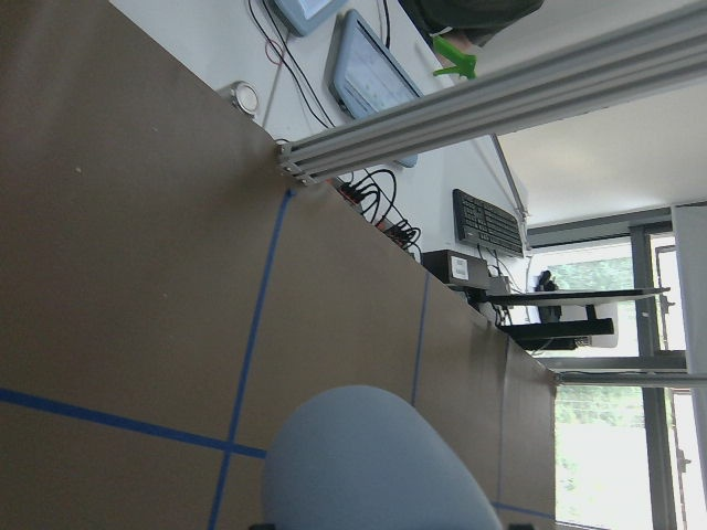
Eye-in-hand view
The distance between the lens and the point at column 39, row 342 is 46 cm.
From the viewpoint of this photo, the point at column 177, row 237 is 58 cm away.
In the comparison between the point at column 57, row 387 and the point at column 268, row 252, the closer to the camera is the point at column 57, row 387.
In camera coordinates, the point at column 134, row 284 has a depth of 53 cm.
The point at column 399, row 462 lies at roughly 18 cm from the camera.
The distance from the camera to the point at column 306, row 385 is 71 cm.
